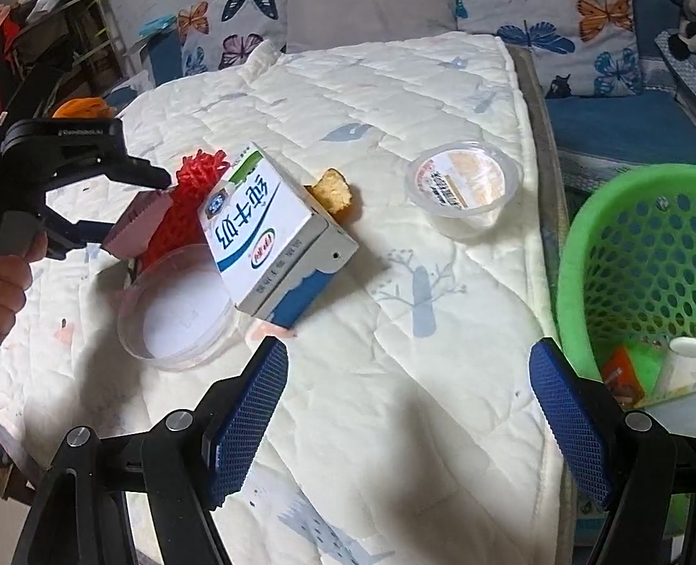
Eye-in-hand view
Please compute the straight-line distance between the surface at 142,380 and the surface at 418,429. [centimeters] 17.2 cm
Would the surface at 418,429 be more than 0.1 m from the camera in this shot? Yes
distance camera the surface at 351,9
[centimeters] 96.0 cm
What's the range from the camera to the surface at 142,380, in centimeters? 21.7 cm
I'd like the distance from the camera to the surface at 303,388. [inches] 7.5 in
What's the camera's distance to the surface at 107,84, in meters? 1.693 m
